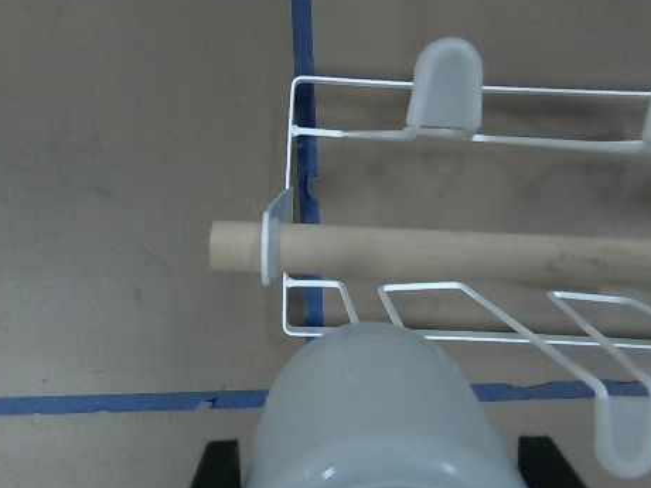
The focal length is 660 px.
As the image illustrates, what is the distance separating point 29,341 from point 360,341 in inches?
9.71

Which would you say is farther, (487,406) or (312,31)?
(487,406)

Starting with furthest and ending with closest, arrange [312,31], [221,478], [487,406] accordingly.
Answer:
1. [487,406]
2. [312,31]
3. [221,478]

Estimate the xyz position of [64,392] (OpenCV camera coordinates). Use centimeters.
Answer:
(-14.0, 8.0, 35.5)

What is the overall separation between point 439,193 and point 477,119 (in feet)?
0.514

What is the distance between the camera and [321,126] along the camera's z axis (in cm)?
33.8

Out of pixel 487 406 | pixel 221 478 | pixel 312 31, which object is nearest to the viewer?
pixel 221 478

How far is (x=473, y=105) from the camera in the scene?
0.184 meters

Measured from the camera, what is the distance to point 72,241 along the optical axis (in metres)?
0.346

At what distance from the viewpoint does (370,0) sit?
33.2 centimetres

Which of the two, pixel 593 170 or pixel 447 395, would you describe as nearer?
pixel 447 395

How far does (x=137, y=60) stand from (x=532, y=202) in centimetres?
21.7

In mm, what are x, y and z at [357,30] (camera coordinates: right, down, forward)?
(16, -109, 333)

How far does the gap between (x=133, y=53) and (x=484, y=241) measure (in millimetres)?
235

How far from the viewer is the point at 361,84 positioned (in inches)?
13.15

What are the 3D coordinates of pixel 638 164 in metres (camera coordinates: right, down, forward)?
(0.163, -0.041, 0.341)

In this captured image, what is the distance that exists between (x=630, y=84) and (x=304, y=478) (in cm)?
29.5

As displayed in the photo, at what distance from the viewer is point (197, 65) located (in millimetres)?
336

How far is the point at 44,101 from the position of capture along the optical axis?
33.8 cm

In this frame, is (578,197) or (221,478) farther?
(578,197)

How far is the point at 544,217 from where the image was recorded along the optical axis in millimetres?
343

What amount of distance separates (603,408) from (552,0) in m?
0.221

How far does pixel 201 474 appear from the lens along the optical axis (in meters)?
0.137
